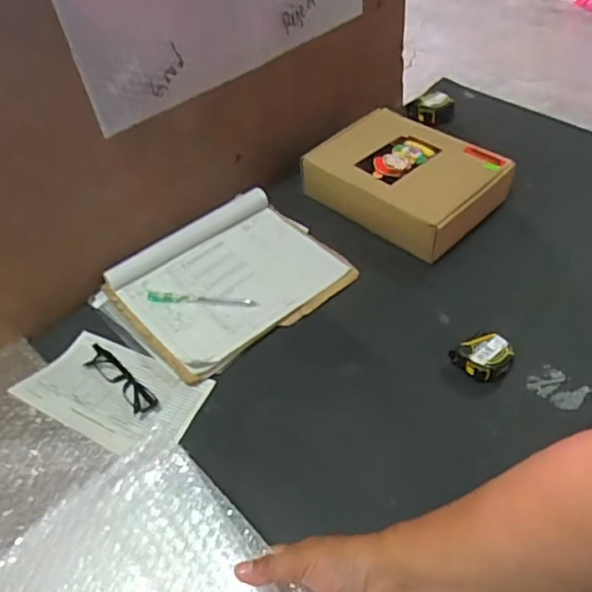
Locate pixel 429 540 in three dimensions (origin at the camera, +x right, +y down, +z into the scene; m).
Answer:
(0.093, 0.170, 0.400)

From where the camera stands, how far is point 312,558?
426 millimetres

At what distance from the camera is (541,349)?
725mm

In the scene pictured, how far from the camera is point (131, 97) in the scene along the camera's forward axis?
72.4cm

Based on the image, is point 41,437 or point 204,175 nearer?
point 41,437

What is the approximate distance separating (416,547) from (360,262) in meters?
0.498

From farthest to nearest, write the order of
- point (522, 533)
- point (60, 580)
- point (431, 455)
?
point (431, 455)
point (60, 580)
point (522, 533)

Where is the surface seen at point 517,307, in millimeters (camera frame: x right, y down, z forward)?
(299, 15, 778)

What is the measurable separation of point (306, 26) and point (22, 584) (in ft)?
2.548

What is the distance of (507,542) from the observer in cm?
36.0

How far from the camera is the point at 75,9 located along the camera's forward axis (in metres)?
0.630

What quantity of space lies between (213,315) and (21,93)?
0.355 m

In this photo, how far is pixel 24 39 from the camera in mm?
618

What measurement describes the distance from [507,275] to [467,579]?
1.722ft

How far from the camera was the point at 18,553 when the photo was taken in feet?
1.530

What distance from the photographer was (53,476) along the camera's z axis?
2.033 feet

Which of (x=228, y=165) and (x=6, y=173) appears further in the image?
(x=228, y=165)

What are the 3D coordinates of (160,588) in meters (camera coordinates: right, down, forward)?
(-0.106, 0.228, 0.447)

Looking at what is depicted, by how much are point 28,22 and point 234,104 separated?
0.948 ft

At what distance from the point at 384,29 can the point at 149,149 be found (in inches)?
21.25

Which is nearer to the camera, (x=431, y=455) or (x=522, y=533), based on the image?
(x=522, y=533)

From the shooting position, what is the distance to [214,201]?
2.949 ft

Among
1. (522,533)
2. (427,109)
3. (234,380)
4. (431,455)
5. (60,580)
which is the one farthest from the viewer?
(427,109)
